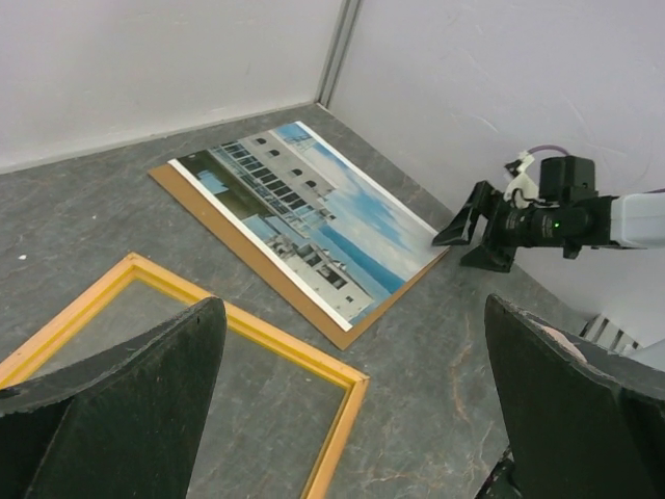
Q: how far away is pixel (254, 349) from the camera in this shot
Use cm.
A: About 54.7 cm from the camera.
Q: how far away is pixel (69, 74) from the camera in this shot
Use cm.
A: About 62.8 cm from the camera.
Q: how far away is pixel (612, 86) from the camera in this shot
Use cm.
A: About 63.3 cm from the camera.
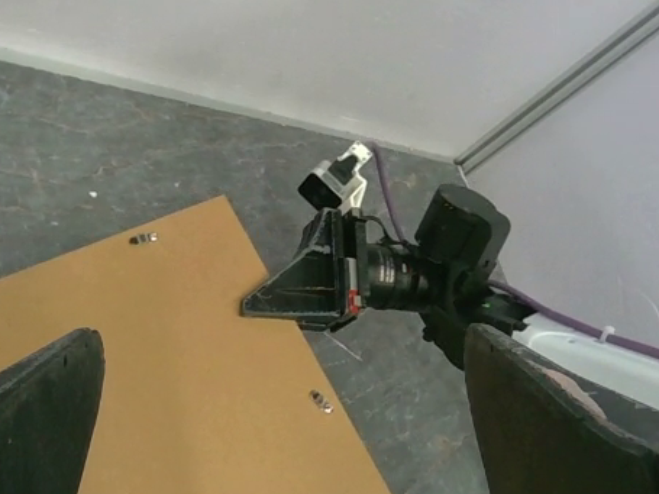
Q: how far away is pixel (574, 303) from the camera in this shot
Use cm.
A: About 93.5 cm from the camera.
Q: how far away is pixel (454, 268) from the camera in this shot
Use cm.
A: About 54.8 cm from the camera.
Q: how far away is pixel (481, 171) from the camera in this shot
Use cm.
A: About 108.6 cm from the camera.
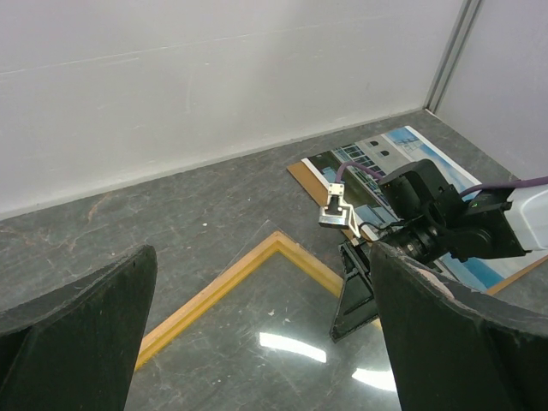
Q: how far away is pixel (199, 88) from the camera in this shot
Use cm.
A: About 67.1 cm from the camera.
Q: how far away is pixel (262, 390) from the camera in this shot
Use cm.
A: About 46.7 cm from the camera.
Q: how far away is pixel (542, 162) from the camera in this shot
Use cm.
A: About 76.1 cm from the camera.
